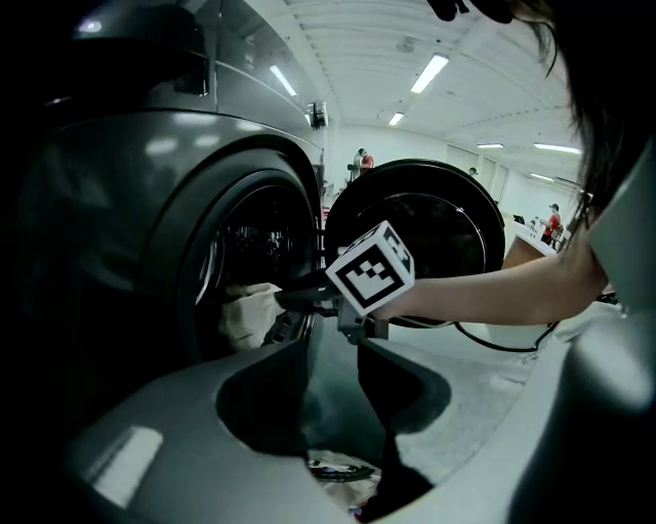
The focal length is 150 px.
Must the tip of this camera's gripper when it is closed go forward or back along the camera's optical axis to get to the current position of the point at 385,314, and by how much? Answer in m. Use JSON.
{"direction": "forward", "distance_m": 0.092}

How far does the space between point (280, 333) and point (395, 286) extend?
1.021 feet

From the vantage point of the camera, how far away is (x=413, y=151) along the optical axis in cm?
410.6

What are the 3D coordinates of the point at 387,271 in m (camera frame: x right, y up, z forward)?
(0.052, -0.006, 0.135)

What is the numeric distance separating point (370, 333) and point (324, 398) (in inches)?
17.89

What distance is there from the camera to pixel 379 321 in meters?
0.214

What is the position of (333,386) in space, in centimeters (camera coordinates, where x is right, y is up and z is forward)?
(1.3, -45.9, 49.3)

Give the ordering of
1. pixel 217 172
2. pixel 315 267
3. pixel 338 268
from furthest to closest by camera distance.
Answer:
pixel 315 267 → pixel 338 268 → pixel 217 172

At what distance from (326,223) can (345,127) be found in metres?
5.921

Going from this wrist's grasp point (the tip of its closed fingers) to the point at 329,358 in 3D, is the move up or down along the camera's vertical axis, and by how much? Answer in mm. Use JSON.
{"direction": "down", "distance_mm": 345}

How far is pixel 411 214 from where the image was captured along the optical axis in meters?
0.291

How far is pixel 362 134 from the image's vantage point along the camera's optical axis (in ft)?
13.743

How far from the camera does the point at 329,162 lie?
432.0 cm

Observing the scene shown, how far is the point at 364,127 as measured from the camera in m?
4.092

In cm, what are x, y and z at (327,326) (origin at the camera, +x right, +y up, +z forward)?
(-1.3, -30.9, 73.3)

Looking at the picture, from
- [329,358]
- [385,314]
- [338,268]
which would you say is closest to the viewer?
[338,268]

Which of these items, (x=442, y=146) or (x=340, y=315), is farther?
(x=442, y=146)

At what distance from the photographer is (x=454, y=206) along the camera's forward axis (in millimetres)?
240

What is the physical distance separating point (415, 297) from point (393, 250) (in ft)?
0.309

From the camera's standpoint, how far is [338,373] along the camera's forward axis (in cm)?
54.4

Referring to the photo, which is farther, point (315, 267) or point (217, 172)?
point (315, 267)

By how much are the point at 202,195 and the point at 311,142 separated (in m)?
0.237

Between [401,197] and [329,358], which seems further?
[329,358]

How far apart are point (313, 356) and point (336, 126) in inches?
234.10

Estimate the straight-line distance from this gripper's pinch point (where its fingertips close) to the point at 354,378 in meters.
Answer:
0.582

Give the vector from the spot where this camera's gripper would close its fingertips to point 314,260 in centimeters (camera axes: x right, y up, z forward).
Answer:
(-5.6, 6.6, 34.9)

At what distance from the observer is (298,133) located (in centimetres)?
17.9
